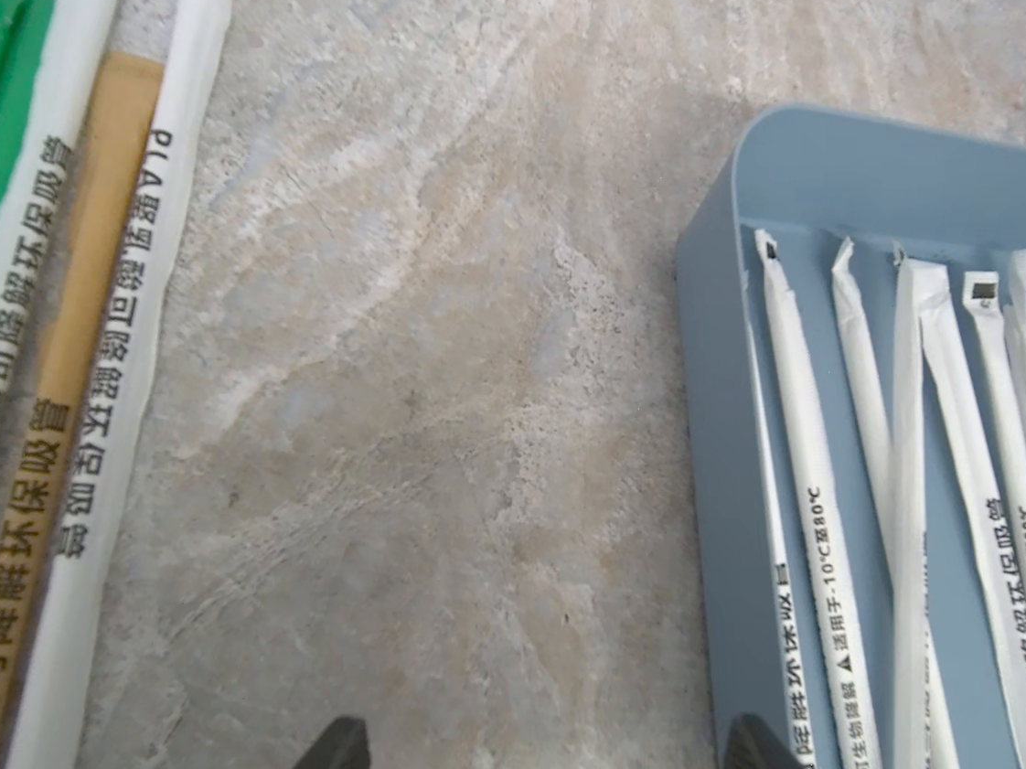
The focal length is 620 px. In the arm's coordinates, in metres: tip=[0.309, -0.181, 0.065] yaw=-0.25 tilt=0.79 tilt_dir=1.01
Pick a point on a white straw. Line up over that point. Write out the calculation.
White straw: at (805, 429)
Going straight down, the gripper lands at: (489, 683)
Error right in the picture ≈ 0.084 m
Error up in the picture ≈ 0.059 m
Picture right, in the arm's axes = (cos(yaw), sin(yaw)) = (cos(-0.25), sin(-0.25)) = (0.969, -0.247)
Picture up, in the arm's axes = (-sin(yaw), cos(yaw)) = (0.247, 0.969)
Move = error right × picture right + error up × picture up = 0.084 × (0.969, -0.247) + 0.059 × (0.247, 0.969) = (0.096, 0.036) m
New position = tip + move = (0.309, -0.181) + (0.096, 0.036) = (0.405, -0.145) m
Distance to move = √(0.096² + 0.036²) = 0.103 m
Lined up before moving (within 0.02 m)? 0.103 ≥ 0.02, so no
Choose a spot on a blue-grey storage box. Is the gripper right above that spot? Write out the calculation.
Blue-grey storage box: at (823, 177)
Going straight down, the gripper lands at: (489, 683)
Error right in the picture ≈ 0.088 m
Error up in the picture ≈ 0.125 m
Picture right, in the arm's axes = (cos(yaw), sin(yaw)) = (cos(-0.25), sin(-0.25)) = (0.969, -0.247)
Picture up, in the arm's axes = (-sin(yaw), cos(yaw)) = (0.247, 0.969)
Move = error right × picture right + error up × picture up = 0.088 × (0.969, -0.247) + 0.125 × (0.247, 0.969) = (0.116, 0.099) m
New position = tip + move = (0.309, -0.181) + (0.116, 0.099) = (0.425, -0.082) m
Distance to move = √(0.116² + 0.099²) = 0.153 m
Lined up (within 0.02 m)? 0.153 ≥ 0.02, so no
